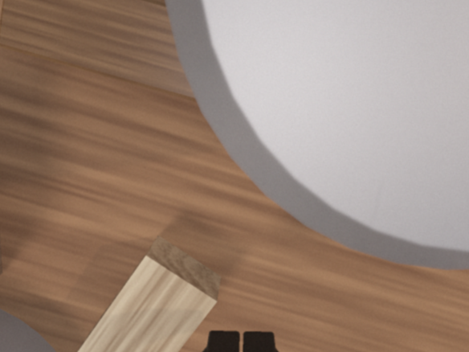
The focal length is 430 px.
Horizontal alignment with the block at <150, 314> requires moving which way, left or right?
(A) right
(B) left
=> (B) left
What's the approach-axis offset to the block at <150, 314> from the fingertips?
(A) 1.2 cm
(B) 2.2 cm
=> (B) 2.2 cm
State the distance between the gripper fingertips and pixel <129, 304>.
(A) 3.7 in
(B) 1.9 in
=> (B) 1.9 in
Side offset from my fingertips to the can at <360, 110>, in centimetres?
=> right 1.3 cm
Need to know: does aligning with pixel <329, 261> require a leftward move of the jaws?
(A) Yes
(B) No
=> (B) No
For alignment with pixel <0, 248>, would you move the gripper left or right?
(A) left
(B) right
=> (A) left
